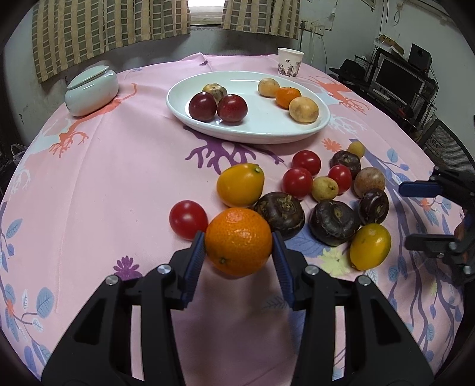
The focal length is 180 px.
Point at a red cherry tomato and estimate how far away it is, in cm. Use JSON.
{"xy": [188, 219], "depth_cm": 12.4}
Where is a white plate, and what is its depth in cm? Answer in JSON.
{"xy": [266, 123], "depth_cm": 24.0}
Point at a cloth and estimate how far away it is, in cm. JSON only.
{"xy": [96, 185], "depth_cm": 15.7}
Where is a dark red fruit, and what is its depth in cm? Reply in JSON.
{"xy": [202, 107], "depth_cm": 21.1}
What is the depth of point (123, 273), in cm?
11.1
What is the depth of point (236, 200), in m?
0.139
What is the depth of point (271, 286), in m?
0.118
